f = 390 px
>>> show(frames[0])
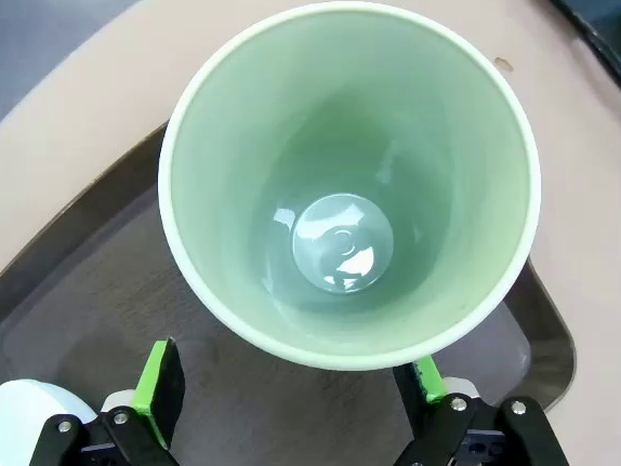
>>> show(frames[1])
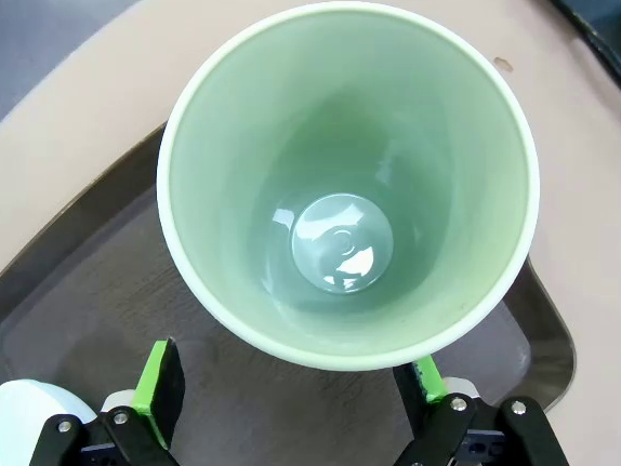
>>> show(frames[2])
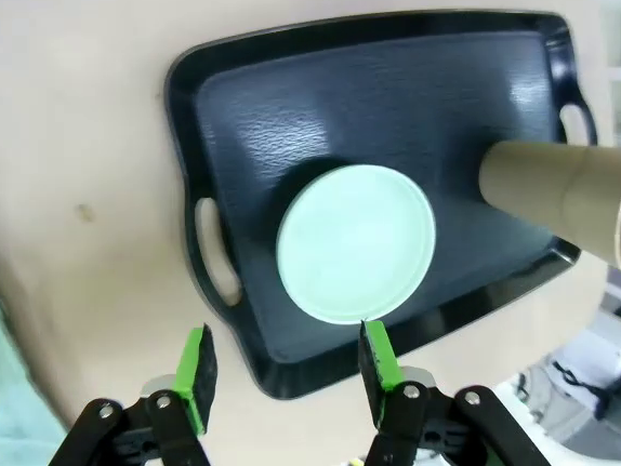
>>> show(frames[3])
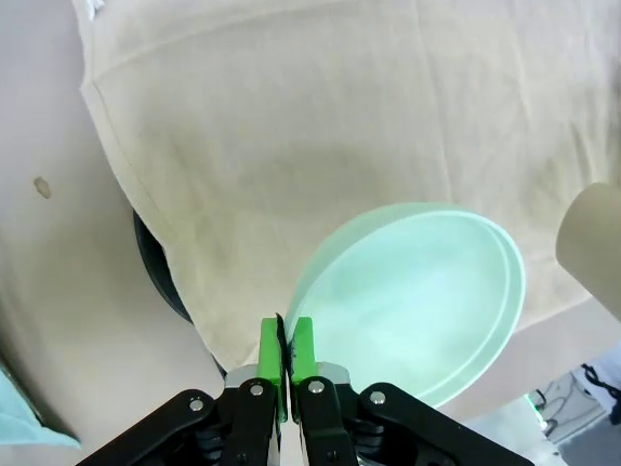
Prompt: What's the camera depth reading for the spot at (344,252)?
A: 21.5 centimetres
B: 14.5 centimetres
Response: B: 14.5 centimetres

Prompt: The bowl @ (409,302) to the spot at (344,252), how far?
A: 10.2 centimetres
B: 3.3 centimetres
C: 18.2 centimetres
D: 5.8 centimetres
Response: D: 5.8 centimetres

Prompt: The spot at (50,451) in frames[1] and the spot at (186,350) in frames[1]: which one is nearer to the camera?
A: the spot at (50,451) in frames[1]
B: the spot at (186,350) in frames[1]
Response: A: the spot at (50,451) in frames[1]

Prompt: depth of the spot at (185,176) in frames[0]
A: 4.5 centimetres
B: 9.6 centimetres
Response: B: 9.6 centimetres

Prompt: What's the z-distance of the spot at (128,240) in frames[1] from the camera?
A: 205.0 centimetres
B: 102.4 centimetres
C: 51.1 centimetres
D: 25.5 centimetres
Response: D: 25.5 centimetres

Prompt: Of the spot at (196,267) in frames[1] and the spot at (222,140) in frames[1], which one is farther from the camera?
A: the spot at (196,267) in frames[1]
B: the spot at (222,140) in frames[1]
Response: B: the spot at (222,140) in frames[1]

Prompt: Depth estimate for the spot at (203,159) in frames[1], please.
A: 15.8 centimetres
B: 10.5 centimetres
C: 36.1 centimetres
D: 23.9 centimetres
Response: B: 10.5 centimetres

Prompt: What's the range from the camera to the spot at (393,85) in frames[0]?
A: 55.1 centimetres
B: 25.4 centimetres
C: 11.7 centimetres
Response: C: 11.7 centimetres

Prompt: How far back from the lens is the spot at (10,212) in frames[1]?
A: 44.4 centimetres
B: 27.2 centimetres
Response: B: 27.2 centimetres

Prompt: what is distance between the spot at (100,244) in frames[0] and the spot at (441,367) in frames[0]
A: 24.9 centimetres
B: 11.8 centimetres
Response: A: 24.9 centimetres

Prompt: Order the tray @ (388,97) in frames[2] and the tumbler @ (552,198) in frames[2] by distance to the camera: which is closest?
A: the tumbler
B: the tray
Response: A: the tumbler

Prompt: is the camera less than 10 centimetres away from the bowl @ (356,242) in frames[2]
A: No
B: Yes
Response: A: No

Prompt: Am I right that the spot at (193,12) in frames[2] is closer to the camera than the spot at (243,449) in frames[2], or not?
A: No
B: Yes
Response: B: Yes

